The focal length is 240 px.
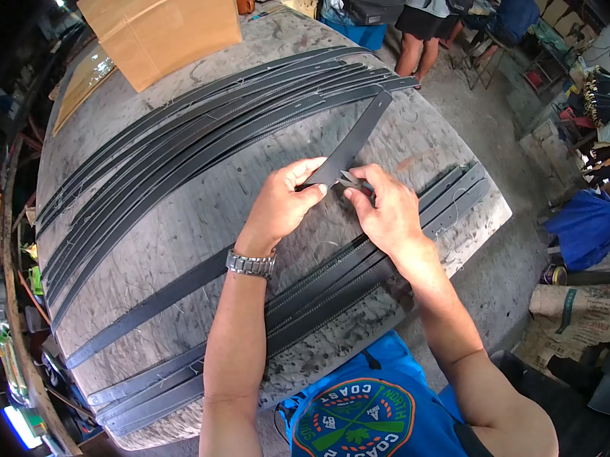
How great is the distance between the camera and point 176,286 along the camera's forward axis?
0.353m

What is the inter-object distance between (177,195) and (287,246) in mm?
231

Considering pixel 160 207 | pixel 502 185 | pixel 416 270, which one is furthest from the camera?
pixel 502 185

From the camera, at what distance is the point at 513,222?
1.078 m

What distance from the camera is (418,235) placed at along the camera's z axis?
0.267 metres

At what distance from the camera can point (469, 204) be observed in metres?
0.362

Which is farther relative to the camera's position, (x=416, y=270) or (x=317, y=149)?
(x=317, y=149)

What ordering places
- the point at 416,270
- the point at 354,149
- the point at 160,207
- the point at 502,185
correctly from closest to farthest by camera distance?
the point at 416,270 < the point at 354,149 < the point at 160,207 < the point at 502,185

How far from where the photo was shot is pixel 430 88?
1.328 meters

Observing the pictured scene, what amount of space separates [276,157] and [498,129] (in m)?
1.903

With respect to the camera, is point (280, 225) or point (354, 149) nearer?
point (280, 225)

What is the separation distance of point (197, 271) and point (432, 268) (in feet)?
1.169

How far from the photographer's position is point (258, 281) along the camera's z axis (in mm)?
281

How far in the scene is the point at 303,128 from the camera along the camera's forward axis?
1.346ft

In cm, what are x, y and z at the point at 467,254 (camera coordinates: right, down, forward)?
(29.9, 4.5, 35.7)

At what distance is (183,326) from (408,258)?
14.53 inches

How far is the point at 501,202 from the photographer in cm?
36.5

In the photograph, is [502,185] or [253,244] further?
[502,185]

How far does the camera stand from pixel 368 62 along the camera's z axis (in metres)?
0.444

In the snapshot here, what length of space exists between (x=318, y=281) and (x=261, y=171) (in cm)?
20.7

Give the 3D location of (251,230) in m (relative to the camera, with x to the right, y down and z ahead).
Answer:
(-0.063, 0.002, 0.272)

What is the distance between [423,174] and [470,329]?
28.0cm

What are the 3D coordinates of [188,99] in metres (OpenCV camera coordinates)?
(-0.273, -0.300, 0.433)
